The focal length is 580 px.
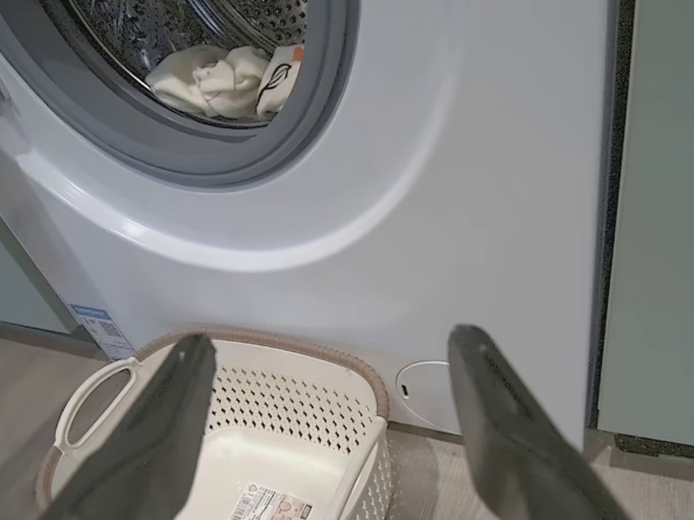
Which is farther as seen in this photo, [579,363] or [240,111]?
[240,111]

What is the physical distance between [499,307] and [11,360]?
81.2 cm

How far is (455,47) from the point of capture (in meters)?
0.31

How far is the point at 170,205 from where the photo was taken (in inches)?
20.26

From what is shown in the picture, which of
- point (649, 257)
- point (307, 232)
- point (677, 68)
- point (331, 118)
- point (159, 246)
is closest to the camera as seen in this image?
point (677, 68)

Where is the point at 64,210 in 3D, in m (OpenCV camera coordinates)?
(-0.278, -0.048, 0.552)

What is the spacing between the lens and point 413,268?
1.407ft

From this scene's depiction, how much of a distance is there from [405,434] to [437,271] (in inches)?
9.91

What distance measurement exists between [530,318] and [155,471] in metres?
0.38

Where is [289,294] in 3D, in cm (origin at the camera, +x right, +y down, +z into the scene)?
(-5.2, 3.1, 50.8)

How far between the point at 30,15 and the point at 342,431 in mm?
463

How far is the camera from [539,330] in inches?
16.72

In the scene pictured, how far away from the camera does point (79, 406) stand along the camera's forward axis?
0.54 meters

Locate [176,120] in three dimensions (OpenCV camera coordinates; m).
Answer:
(-0.155, -0.125, 0.512)

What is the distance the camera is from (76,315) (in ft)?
2.32

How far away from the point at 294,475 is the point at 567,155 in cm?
42.9

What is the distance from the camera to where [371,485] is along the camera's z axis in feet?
1.48

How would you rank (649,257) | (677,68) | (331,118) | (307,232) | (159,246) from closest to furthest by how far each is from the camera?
(677,68) → (649,257) → (331,118) → (307,232) → (159,246)

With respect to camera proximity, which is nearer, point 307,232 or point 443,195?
point 443,195

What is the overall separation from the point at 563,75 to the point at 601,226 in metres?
0.10

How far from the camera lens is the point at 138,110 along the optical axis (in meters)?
0.51

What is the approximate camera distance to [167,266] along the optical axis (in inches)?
21.65

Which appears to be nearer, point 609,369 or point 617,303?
point 617,303
